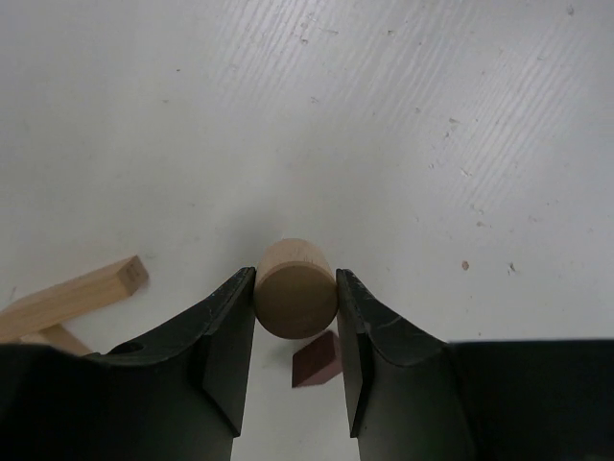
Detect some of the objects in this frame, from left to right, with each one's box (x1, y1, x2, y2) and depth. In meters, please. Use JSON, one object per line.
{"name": "rectangular wooden block", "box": [0, 256, 149, 342], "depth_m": 0.186}
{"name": "rectangular wooden block", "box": [20, 325, 91, 355], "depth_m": 0.208}
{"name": "dark red block", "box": [292, 330, 342, 388], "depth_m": 0.204}

